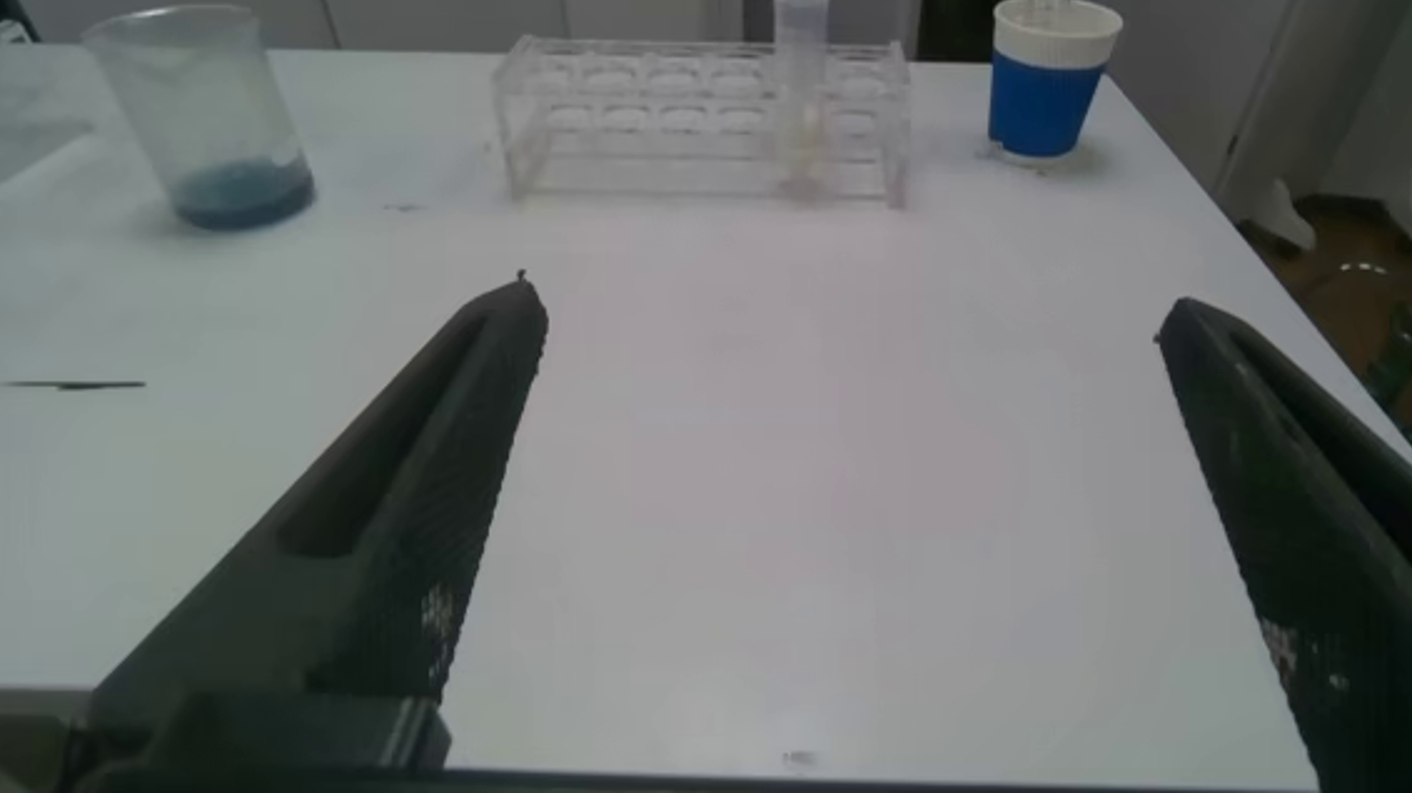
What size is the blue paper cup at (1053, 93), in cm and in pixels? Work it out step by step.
True span ≈ 9.5 cm
Edge pixels: (1049, 159), (1059, 7)
Apparent span = √((1059 - 1049)² + (159 - 7)²) = 152 px
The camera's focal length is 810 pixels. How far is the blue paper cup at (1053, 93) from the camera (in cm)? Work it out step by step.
Depth = focal length · true span / apparent span = 810 · 9.5 / 152 = 50.6 cm
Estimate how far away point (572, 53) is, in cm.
51.1
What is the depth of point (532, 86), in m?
0.492
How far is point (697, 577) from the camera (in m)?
0.288
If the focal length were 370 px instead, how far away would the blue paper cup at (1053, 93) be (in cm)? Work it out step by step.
Depth = focal length · true span / apparent span = 370 · 9.5 / 152 = 23.1 cm
